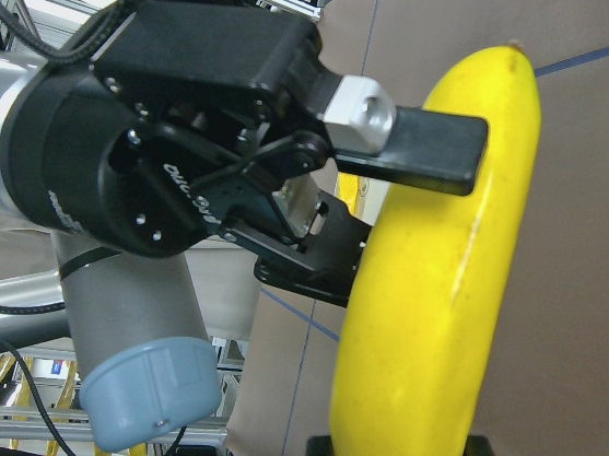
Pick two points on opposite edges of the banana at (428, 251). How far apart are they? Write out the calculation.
Actual size ≈ 4.5 cm
Edge pixels: (369, 237), (507, 271)
Apparent size = √((507 − 369)² + (271 − 237)²) = 142 px
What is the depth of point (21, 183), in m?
0.215
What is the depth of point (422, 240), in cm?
15.5
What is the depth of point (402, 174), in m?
0.155
